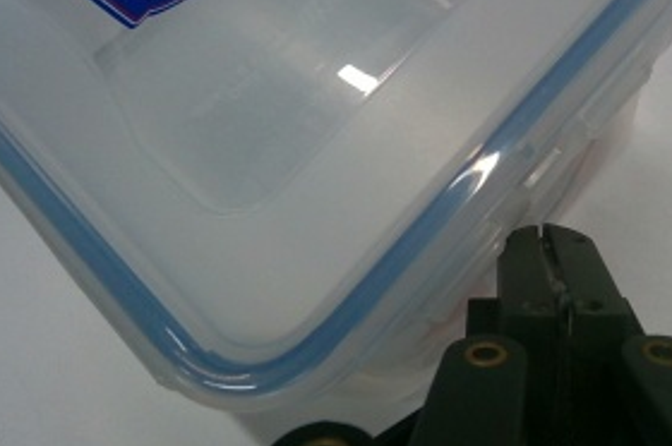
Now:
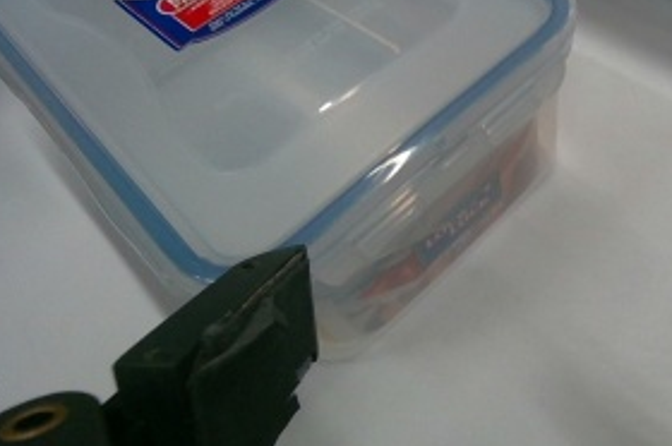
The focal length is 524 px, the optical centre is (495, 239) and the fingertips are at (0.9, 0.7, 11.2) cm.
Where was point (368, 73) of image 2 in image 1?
[409, 43]
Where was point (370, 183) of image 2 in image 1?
[443, 214]
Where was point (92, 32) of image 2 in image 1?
[12, 4]
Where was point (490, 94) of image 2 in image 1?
[585, 66]
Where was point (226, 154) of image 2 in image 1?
[225, 180]
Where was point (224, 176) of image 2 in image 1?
[226, 213]
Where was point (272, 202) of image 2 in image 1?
[298, 251]
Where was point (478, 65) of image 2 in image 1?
[563, 23]
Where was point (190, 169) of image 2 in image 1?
[178, 204]
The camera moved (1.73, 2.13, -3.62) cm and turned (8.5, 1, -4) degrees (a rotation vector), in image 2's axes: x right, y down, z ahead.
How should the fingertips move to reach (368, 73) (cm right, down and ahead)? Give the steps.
Same point in image 1: (409, 43)
Lens distortion: small
Without the rotation = (409, 43) rotated by (-8.5, -1, 4) degrees = (414, 122)
Disparity in y = 122 - 73 = 49 px
Pixels from centre = 122 - 239 = -117 px
Depth = (focal length * move down - pixels from centre * move ahead) / disparity = (524 * 2.13 - (-117) * (-3.62)) / 49 = (1116.12 - 423.54) / 49 = 692.58 / 49 = 14.1 cm
Right of the camera = (x - centre x) * depth / focal length = (368 - 495) * 14.1 / 524 = -3.4 cm
Down from the camera = (y - centre y) * depth / focal length = (73 - 239) * 14.1 / 524 = -4.5 cm
Offset = (right, down, depth) - fingertips = (-3.4, -4.5, 14.1) - (0.9, 0.7, 11.2) = (-4.3, -5.2, 2.9) cm
Would closing now pinch that exact spot? no
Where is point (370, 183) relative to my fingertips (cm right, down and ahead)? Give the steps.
Same point in image 1: (443, 214)
Lens distortion: small
Without the rotation = (443, 214) rotated by (-8.5, -1, 4) degrees = (433, 288)
Disparity in y = 288 - 183 = 105 px
Pixels from centre = 288 - 239 = 49 px
Depth = (focal length * move down - pixels from centre * move ahead) / disparity = (524 * 2.13 - 49 * (-3.62)) / 105 = (1116.12 - (-177.38)) / 105 = 1293.5 / 105 = 12.3 cm
Right of the camera = (x - centre x) * depth / focal length = (370 - 495) * 12.3 / 524 = -2.9 cm
Down from the camera = (y - centre y) * depth / focal length = (183 - 239) * 12.3 / 524 = -1.3 cm
Offset = (right, down, depth) - fingertips = (-2.9, -1.3, 12.3) - (0.9, 0.7, 11.2) = (-3.8, -2.0, 1.1) cm
Would closing now pinch that exact spot? no
